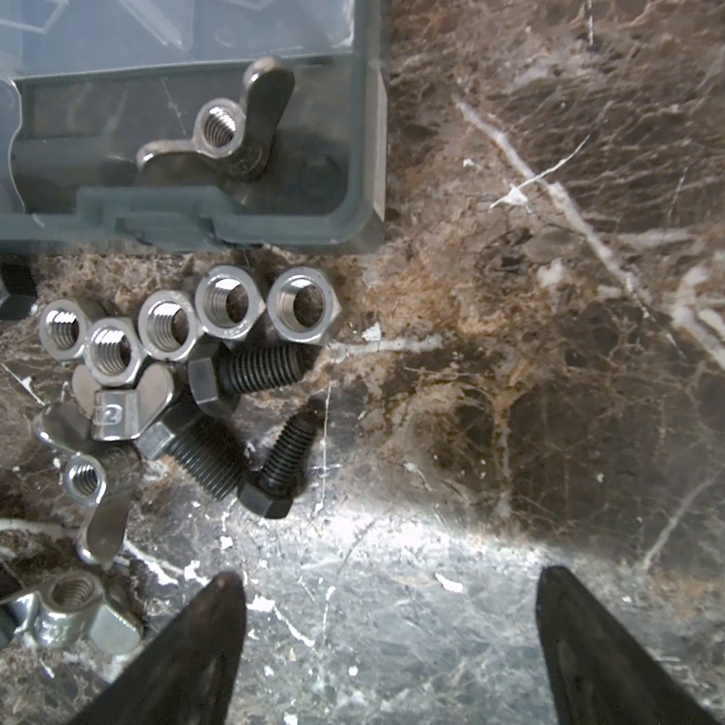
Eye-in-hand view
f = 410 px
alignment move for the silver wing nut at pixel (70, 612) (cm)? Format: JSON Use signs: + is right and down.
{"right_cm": -12.0, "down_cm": 6.0}
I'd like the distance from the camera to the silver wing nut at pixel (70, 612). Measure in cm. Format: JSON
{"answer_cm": 15.2}
